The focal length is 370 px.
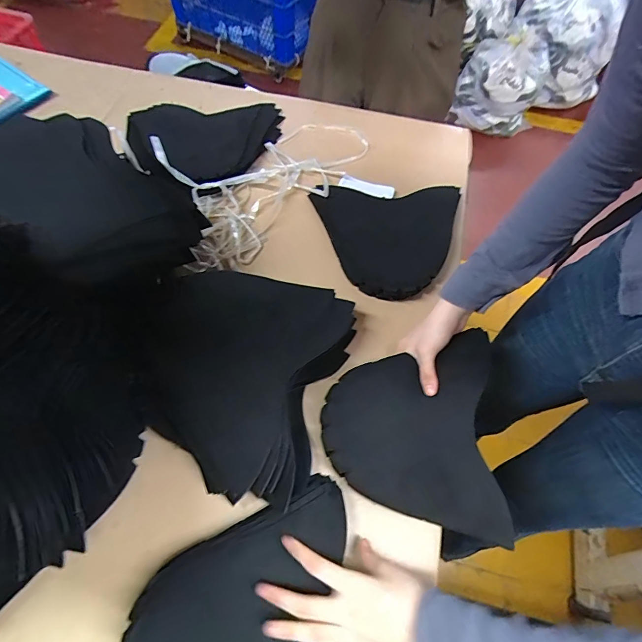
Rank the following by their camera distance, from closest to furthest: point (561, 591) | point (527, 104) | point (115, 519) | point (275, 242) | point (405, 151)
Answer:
point (115, 519) < point (275, 242) < point (405, 151) < point (561, 591) < point (527, 104)

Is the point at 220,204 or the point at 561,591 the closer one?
the point at 220,204

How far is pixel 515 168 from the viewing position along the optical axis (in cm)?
196.5

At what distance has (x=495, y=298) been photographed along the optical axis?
48.0 centimetres

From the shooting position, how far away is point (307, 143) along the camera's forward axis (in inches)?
28.54

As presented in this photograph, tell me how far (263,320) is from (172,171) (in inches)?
12.96

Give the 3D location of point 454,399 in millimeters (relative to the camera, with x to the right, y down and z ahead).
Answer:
(169, 100, 474)

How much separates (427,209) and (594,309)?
0.316 m

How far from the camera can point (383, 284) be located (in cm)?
56.3

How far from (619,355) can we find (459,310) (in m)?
0.170

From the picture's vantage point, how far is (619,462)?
46.3 centimetres

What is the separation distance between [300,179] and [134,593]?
25.63 inches

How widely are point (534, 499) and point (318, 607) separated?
0.399 meters

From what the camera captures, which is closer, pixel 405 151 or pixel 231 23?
pixel 405 151

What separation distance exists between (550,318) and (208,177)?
583mm

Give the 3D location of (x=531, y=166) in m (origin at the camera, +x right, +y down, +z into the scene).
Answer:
(1.111, -0.818, 1.976)

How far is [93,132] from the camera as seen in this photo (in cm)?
51.1

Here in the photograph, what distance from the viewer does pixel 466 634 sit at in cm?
30.2

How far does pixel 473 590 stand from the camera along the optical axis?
1.050 m

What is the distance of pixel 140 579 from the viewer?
424 mm

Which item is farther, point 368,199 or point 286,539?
point 368,199

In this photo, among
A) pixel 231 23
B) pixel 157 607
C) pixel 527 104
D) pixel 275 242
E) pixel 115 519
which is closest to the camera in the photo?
pixel 157 607

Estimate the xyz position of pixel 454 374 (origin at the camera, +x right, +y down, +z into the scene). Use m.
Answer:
(0.173, 0.070, 0.486)
